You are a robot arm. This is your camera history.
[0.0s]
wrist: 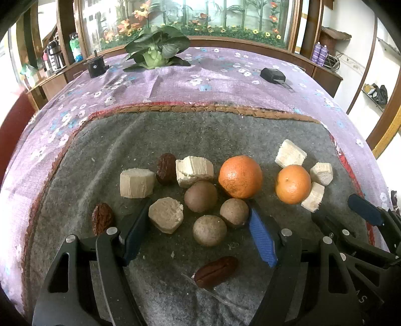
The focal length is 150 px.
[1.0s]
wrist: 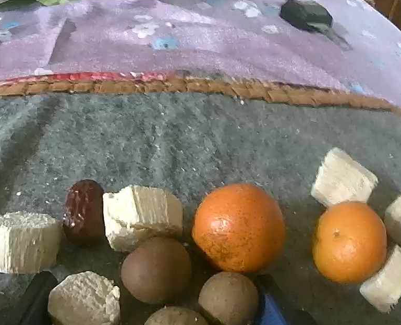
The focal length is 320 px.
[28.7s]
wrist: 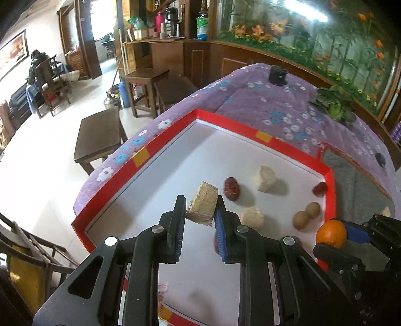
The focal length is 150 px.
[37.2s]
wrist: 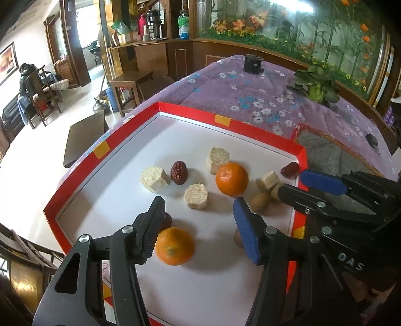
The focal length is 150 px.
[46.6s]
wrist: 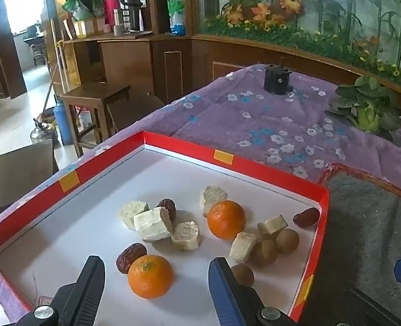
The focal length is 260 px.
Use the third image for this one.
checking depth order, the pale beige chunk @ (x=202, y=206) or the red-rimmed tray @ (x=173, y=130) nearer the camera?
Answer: The pale beige chunk
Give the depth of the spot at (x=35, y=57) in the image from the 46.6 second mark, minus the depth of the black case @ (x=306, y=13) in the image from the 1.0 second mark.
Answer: 335.8 cm
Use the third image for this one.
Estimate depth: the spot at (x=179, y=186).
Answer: Roughly 18.1 cm
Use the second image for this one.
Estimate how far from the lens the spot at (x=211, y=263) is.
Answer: Roughly 11.1 cm
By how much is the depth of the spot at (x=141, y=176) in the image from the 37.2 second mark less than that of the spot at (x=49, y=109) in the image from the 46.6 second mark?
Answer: 176.2 cm
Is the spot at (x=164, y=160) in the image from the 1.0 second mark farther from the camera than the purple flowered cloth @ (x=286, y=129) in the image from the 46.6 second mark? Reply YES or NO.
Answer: NO
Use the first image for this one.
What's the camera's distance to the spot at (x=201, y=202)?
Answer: Roughly 10.2 cm
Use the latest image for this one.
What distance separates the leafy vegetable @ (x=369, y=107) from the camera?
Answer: Roughly 43.9 cm
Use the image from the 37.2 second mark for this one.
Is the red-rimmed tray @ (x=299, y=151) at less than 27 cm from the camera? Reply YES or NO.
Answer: YES
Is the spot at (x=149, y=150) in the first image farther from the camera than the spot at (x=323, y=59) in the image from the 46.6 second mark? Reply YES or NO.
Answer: NO
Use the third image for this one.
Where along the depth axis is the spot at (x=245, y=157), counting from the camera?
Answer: Roughly 21.7 cm
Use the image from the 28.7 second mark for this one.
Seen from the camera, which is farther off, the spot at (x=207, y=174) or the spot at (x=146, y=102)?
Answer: The spot at (x=146, y=102)
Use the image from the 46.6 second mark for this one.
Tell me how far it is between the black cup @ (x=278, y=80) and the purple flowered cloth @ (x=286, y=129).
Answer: Roughly 18.2 cm
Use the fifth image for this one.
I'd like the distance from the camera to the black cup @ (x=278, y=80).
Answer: Roughly 56.8 cm
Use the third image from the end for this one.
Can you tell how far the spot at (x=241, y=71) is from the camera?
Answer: Roughly 44.5 cm
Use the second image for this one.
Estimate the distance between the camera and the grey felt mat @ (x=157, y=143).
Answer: Roughly 16.4 cm
